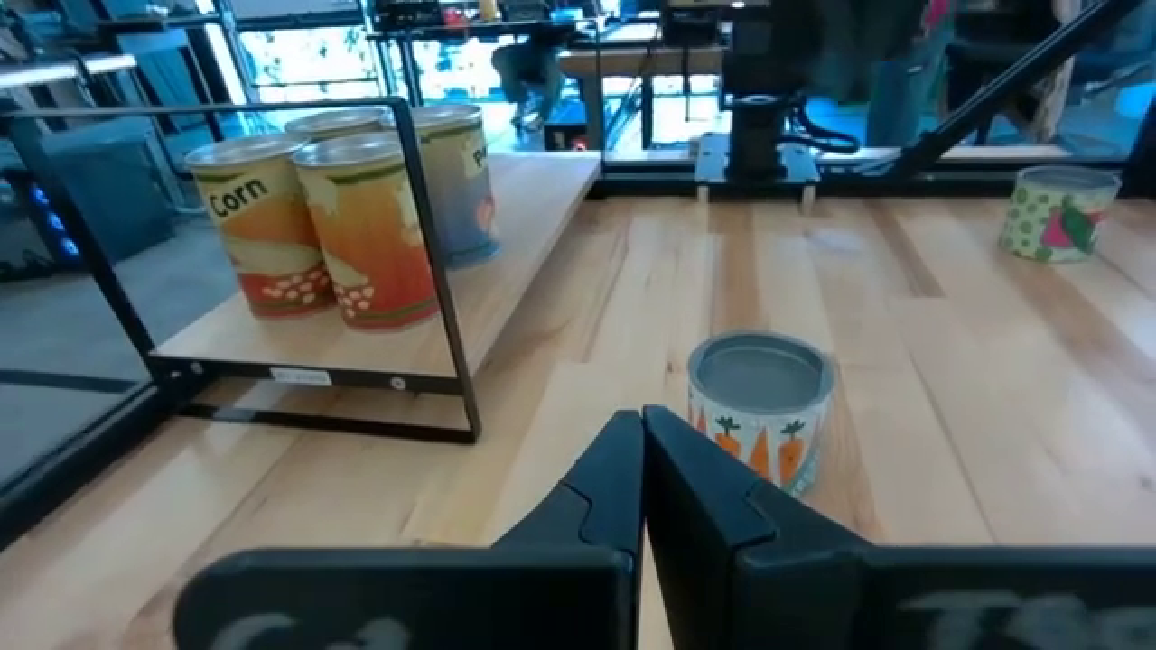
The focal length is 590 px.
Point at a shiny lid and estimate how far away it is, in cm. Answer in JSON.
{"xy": [255, 147], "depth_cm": 33.6}
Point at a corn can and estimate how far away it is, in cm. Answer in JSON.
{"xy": [351, 168], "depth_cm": 29.6}
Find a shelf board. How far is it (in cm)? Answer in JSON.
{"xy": [539, 181], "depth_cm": 57.3}
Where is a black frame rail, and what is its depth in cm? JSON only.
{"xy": [174, 371], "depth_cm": 34.1}
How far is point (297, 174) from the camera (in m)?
0.326
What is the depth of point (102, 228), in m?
2.552
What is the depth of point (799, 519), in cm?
6.4
